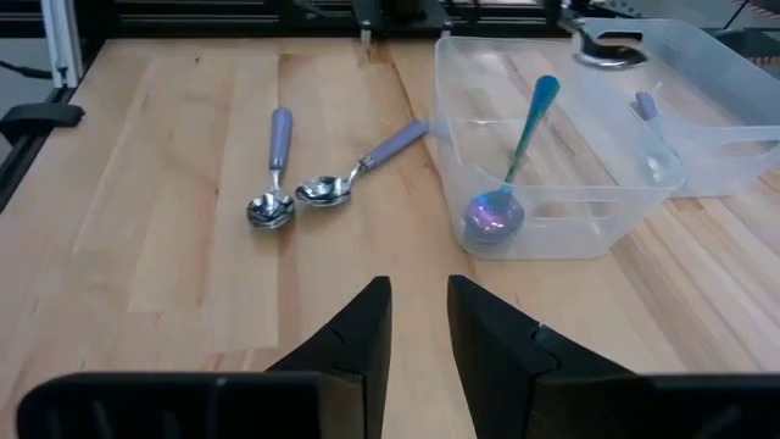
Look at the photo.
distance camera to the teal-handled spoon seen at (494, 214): 10.3 inches
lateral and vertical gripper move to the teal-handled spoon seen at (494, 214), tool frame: 2.4 inches right and 1.2 inches down
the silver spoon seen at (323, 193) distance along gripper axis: 7.7 inches
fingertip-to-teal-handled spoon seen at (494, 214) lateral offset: 2.4 inches right
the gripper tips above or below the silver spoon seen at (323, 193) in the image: below
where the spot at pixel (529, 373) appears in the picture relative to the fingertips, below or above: below
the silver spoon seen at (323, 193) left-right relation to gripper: left
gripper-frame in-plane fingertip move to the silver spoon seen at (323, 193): 2.4 inches left and 1.2 inches down
